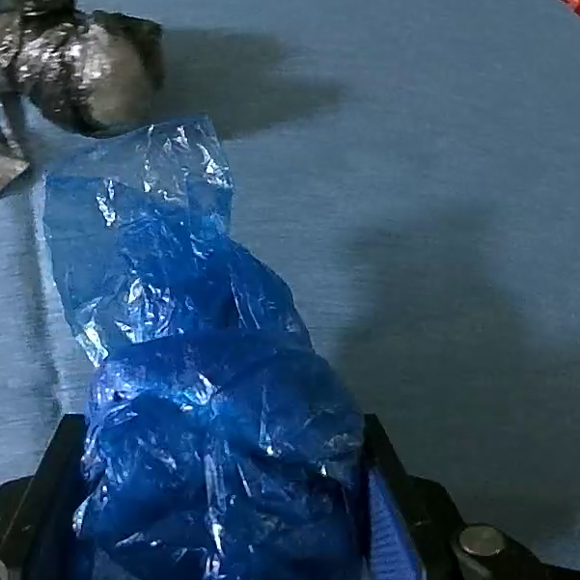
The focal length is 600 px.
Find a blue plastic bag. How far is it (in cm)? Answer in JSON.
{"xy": [217, 522], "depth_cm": 8.7}
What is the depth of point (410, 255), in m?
0.229
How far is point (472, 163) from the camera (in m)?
0.262
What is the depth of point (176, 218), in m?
0.151
